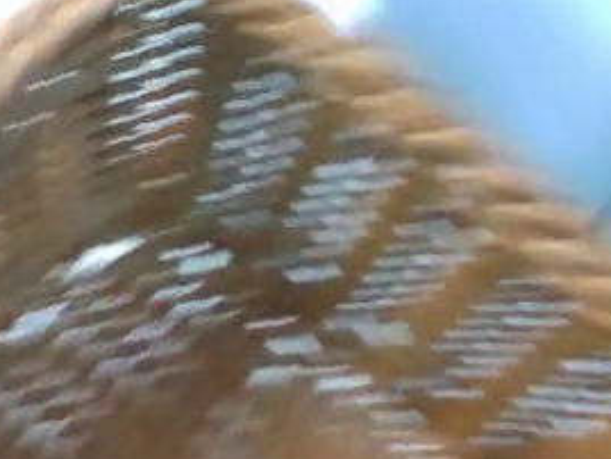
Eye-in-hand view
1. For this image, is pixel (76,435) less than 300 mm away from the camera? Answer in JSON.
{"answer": false}
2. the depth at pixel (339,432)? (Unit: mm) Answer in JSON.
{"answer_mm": 447}
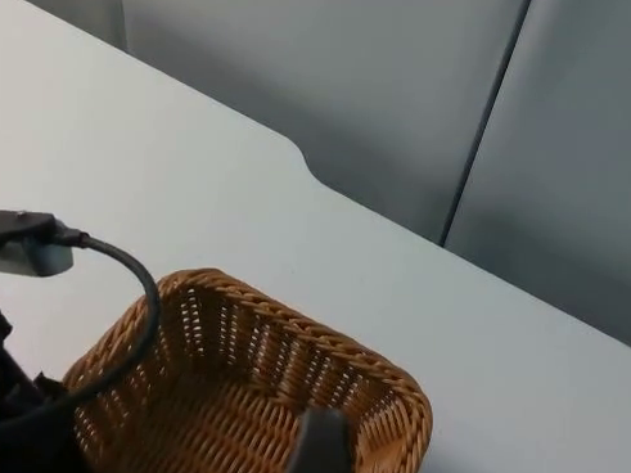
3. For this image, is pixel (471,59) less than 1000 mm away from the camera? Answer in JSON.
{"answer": true}
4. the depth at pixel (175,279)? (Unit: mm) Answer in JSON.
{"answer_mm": 490}
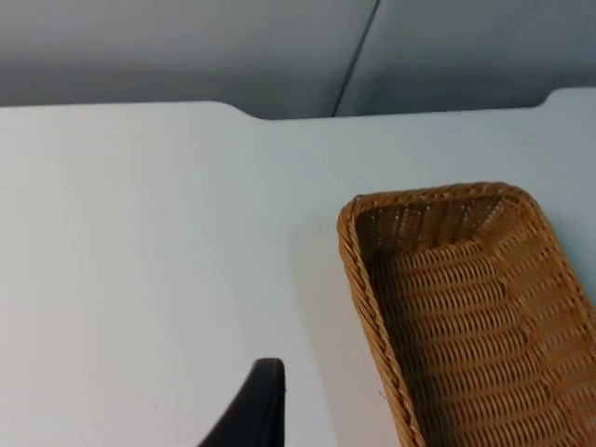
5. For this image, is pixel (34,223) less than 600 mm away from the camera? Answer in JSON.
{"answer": true}
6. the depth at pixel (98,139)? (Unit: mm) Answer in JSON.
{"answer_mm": 547}
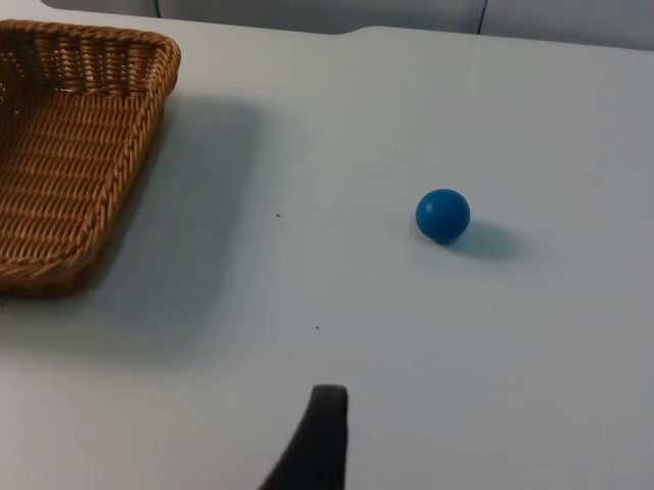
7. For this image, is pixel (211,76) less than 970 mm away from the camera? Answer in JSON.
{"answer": true}
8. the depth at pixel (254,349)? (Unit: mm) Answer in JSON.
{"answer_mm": 444}
